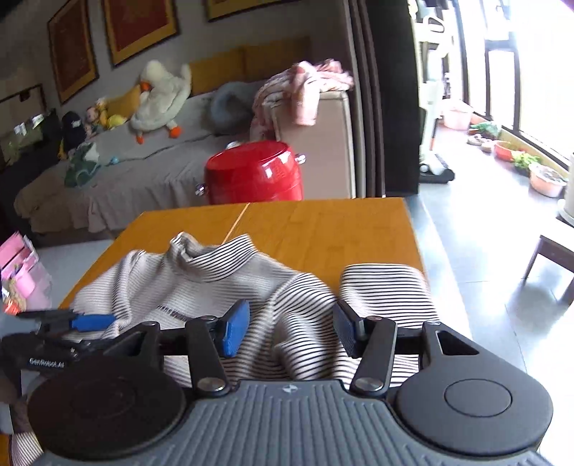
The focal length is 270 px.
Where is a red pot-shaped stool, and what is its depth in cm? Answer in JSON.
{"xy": [252, 172], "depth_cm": 59.7}
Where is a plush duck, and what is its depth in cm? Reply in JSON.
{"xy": [164, 91], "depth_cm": 142.3}
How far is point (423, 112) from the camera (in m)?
1.33
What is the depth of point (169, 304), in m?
0.27
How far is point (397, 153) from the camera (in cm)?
124.6
